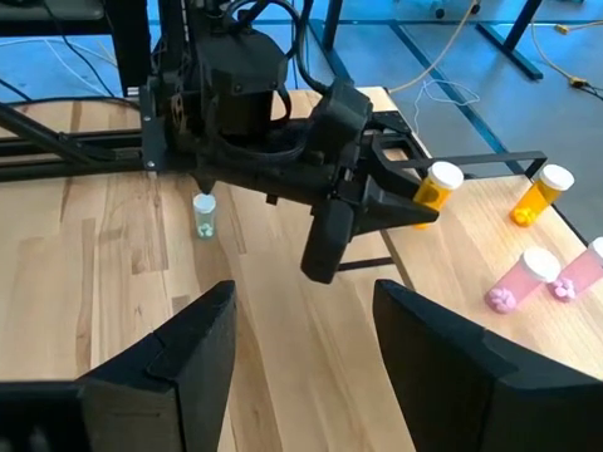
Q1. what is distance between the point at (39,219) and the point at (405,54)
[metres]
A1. Approx. 2.676m.

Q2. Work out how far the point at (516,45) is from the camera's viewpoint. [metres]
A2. Approx. 3.033m.

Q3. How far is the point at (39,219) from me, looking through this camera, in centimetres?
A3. Approx. 49.7cm.

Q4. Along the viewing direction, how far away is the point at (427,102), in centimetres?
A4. Approx. 240.6cm.

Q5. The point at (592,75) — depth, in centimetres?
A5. Approx. 288.7cm.

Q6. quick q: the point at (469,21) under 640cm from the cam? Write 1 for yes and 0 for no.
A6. 1

